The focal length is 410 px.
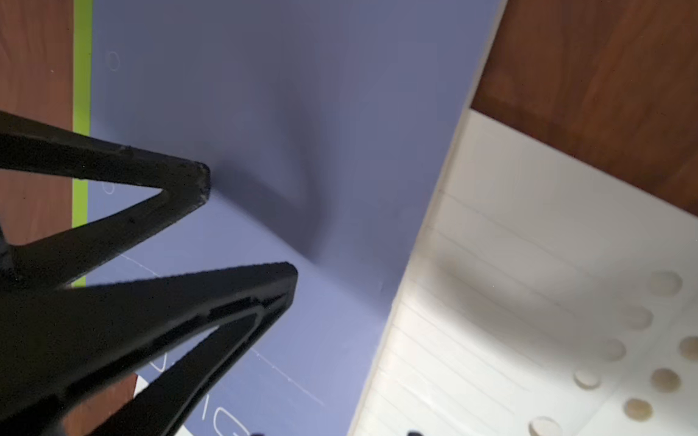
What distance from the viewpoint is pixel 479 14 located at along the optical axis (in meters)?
0.098

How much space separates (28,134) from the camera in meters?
0.107

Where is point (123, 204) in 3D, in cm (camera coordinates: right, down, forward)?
(-9.5, -0.5, 17.3)

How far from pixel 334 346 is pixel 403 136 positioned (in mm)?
71

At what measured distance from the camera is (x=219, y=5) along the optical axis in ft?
0.428

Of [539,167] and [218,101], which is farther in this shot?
[218,101]

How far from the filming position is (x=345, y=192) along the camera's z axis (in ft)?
0.414

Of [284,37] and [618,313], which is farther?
[284,37]

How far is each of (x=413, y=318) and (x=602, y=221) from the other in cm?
5.7

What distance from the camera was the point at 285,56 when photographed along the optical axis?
125mm

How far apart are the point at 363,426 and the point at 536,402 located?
5.9cm

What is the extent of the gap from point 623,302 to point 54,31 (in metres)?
0.218

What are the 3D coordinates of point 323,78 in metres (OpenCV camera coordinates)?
(-0.008, -0.038, 0.121)

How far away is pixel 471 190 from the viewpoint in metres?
0.111

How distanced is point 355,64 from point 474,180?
0.044 meters

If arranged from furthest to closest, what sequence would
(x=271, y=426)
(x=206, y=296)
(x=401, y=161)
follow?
(x=271, y=426), (x=401, y=161), (x=206, y=296)

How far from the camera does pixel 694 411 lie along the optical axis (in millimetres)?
100

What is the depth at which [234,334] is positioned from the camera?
0.117 meters

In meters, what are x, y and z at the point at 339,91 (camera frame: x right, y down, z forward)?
(-0.003, -0.034, 0.120)

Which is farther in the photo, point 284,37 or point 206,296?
point 284,37

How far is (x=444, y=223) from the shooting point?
11.6cm

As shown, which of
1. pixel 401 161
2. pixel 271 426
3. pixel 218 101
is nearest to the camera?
pixel 401 161

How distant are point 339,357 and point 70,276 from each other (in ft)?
0.311
